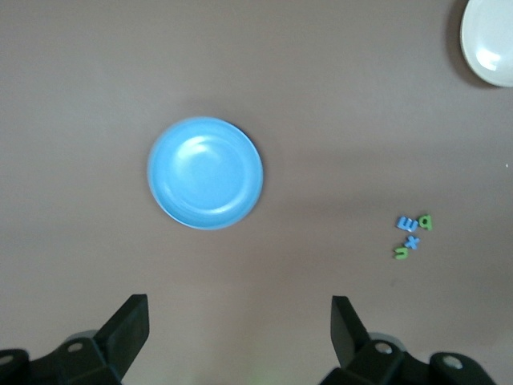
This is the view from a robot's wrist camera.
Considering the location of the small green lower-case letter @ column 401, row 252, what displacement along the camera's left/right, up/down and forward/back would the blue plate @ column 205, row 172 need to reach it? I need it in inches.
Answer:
right 15.3 inches, down 6.2 inches, forward 2.2 inches
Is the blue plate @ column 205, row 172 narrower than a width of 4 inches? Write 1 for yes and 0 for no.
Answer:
0
